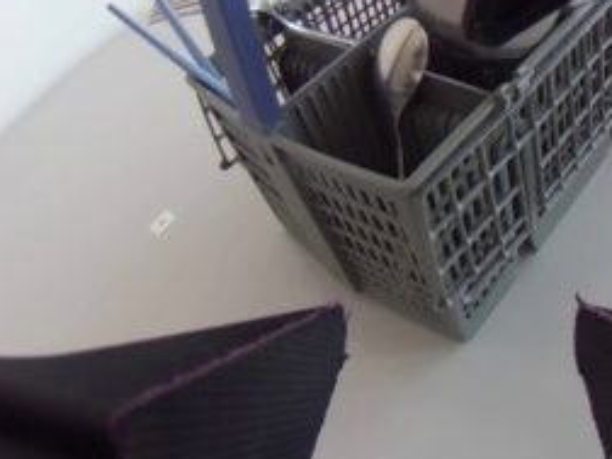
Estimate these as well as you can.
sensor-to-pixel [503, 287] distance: 25.0 centimeters
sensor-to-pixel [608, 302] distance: 23.3 centimeters
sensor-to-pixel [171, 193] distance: 40.8 centimeters
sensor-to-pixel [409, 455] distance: 22.9 centimeters
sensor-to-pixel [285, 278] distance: 31.8 centimeters
